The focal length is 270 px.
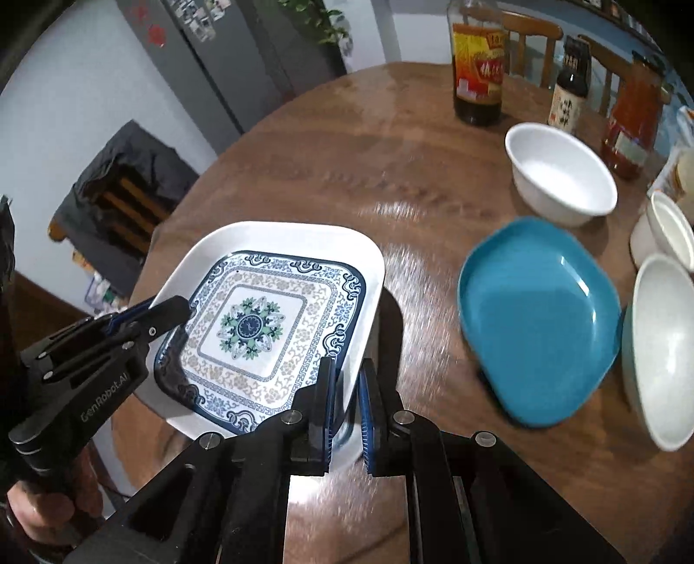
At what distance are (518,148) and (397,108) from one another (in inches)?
7.63

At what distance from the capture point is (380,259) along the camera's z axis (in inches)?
5.79

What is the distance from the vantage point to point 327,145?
11.51 inches

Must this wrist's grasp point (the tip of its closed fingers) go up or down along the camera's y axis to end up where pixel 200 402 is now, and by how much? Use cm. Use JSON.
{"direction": "down", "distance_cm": 2.7}

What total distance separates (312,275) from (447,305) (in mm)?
96

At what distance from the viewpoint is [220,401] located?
13.4 cm

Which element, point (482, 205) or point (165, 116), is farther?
point (165, 116)

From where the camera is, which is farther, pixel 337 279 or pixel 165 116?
pixel 165 116

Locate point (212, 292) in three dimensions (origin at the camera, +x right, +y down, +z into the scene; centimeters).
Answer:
(-9.3, -0.3, 17.3)

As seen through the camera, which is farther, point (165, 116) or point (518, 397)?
point (165, 116)

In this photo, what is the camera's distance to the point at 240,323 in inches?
6.17

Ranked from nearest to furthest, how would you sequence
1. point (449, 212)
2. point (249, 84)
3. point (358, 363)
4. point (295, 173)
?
point (358, 363), point (449, 212), point (295, 173), point (249, 84)

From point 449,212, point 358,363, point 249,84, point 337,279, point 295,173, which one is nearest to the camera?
point 358,363

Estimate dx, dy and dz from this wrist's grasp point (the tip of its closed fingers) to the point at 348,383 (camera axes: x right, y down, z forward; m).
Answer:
(0.001, 0.005, -0.007)

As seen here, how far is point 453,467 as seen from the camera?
0.209ft

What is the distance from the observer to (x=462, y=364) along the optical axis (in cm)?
16.0

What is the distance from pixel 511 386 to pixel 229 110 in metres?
1.533

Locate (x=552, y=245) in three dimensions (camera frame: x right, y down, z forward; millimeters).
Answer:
(161, -39, 159)

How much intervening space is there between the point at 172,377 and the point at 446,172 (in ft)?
0.949

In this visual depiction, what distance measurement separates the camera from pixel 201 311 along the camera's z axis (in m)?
0.166

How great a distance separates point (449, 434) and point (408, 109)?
1.231 ft

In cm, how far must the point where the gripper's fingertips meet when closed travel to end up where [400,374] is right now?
5.5

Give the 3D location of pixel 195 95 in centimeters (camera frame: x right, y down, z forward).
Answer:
(-82.8, -111.4, 99.5)

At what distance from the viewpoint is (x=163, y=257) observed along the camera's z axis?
0.291 m

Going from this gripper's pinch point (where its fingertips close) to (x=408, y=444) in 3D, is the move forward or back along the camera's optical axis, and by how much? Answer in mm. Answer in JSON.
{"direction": "back", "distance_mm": 59}

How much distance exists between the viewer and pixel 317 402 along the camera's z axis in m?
0.090

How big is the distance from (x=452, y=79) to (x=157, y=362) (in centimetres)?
55.9
